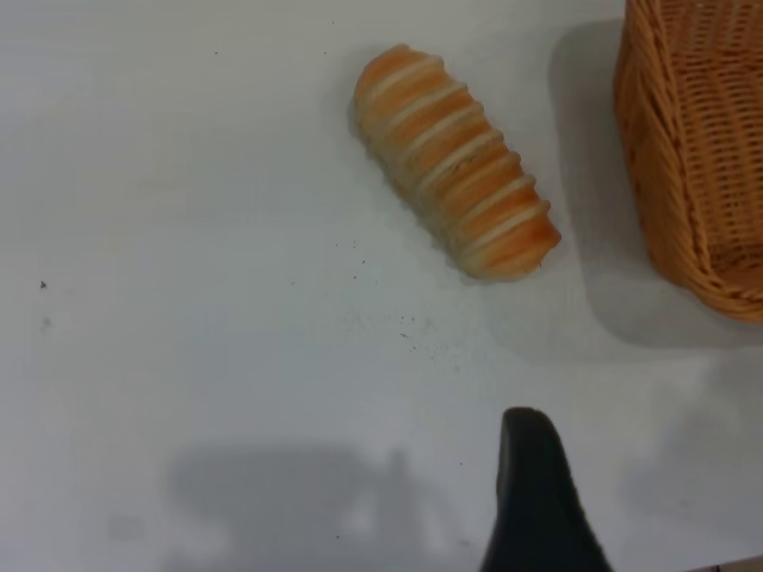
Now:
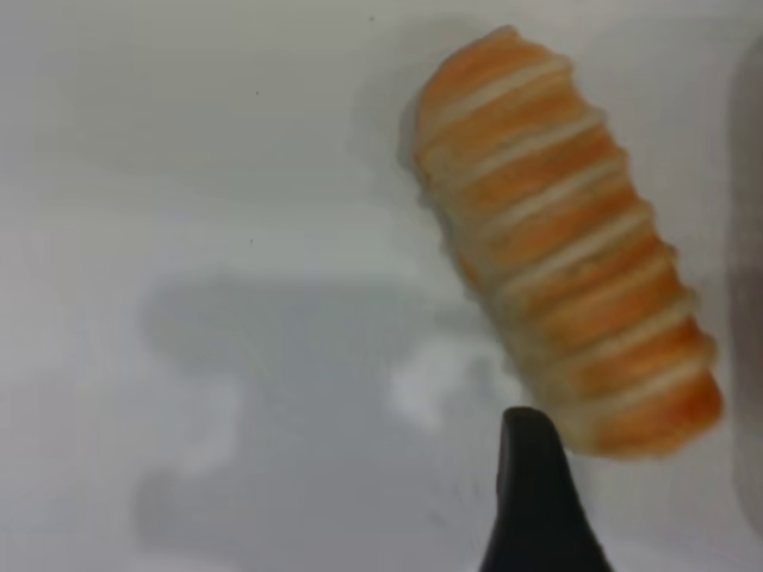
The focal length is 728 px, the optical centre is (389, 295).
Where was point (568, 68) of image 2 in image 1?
[439, 61]
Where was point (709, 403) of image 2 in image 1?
[549, 235]
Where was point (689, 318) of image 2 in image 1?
[527, 186]
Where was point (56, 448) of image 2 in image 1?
[168, 319]
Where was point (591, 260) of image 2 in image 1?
[465, 161]
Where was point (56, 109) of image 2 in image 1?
[142, 128]
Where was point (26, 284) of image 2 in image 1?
[138, 228]
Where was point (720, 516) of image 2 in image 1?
[581, 319]
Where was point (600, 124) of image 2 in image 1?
[462, 89]
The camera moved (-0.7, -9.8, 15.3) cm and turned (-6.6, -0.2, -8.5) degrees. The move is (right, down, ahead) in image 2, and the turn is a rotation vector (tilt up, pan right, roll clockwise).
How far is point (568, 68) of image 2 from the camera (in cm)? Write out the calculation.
Same point in image 1: (439, 61)
Lens distortion: small
Without the rotation = (439, 61) rotated by (6.6, 0.2, 8.5) degrees = (486, -24)
Disparity in y = -24 - 68 = -92 px
Pixels from centre = -24 - 295 = -319 px
Depth = (focal length * move down - pixels from centre * move ahead) / disparity = (728 * (-9.8) - (-319) * 15.3) / (-92) = (-7134.4 - (-4880.7)) / (-92) = -2253.7 / (-92) = 24.5 cm
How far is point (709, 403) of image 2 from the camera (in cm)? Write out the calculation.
Same point in image 1: (549, 235)
Lens distortion: small
Without the rotation = (549, 235) rotated by (6.6, 0.2, 8.5) degrees = (567, 175)
Disparity in y = 175 - 403 = -228 px
Pixels from centre = 175 - 295 = -120 px
Depth = (focal length * move down - pixels from centre * move ahead) / disparity = (728 * (-9.8) - (-120) * 15.3) / (-228) = (-7134.4 - (-1836)) / (-228) = -5298.4 / (-228) = 23.2 cm
